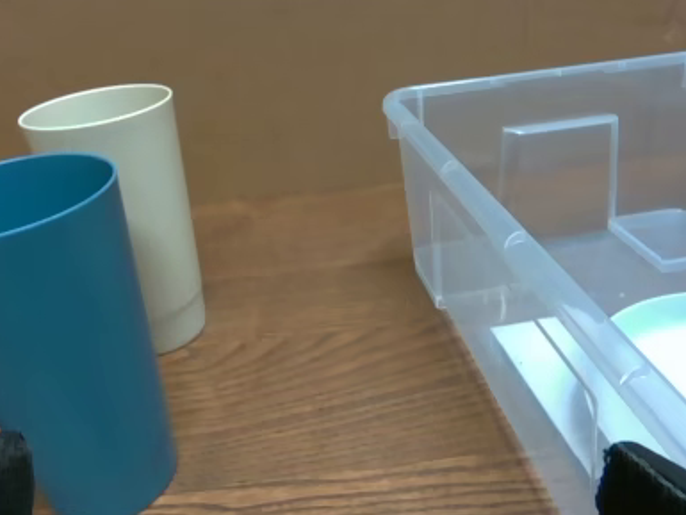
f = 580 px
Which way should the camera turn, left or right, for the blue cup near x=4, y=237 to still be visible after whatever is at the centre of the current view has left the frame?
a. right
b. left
b.
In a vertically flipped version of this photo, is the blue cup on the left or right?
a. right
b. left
b.
